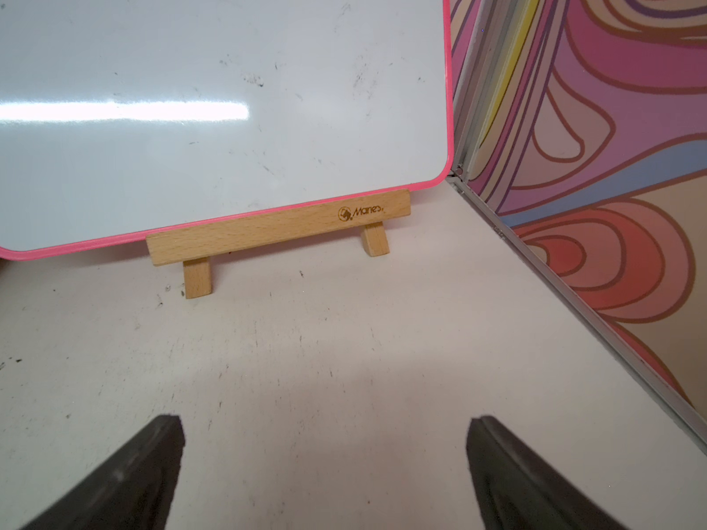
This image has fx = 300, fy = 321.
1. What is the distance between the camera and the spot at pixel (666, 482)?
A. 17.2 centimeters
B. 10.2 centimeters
A
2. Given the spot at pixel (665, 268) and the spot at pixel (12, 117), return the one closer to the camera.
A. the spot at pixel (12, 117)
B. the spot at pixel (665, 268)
A
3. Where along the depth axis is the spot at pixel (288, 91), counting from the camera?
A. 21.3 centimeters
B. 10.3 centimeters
A
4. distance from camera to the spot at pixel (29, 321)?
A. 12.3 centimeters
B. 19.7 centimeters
B
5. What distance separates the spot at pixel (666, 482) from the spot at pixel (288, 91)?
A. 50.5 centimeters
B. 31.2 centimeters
B
